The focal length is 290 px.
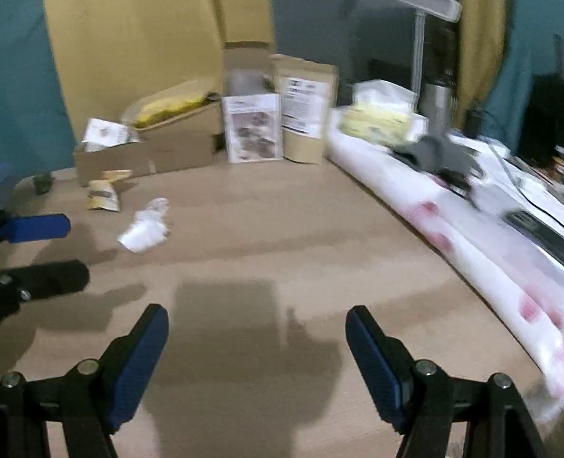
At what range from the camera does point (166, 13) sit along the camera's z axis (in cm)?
38.2

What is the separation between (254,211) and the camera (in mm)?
393

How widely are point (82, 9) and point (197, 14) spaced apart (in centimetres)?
23.0

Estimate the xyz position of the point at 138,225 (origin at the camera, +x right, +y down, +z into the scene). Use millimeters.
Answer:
(-164, -4, 305)

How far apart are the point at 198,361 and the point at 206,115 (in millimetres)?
391

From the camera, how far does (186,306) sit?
10.18 inches

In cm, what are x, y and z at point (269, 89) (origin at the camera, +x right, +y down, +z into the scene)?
(-1.8, -25.2, 48.2)

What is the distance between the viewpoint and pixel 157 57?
0.440 m

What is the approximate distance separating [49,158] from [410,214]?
28.60 inches

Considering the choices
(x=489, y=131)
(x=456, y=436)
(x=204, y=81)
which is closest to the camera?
(x=456, y=436)

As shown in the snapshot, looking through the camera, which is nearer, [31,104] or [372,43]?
[31,104]

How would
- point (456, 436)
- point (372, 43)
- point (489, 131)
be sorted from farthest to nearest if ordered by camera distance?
point (372, 43)
point (489, 131)
point (456, 436)

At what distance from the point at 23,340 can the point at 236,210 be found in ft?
1.041

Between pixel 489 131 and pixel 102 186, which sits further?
pixel 489 131

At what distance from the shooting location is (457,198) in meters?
0.331

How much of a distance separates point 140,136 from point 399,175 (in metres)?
0.416

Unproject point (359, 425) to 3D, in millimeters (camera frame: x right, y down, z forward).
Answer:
(60, 143, 172)

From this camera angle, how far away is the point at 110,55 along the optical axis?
407 mm

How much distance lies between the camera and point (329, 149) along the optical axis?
0.516m

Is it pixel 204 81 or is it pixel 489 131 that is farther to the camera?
pixel 489 131

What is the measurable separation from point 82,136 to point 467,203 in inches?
28.05

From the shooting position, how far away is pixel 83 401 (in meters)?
0.052

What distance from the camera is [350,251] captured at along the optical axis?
0.329 m
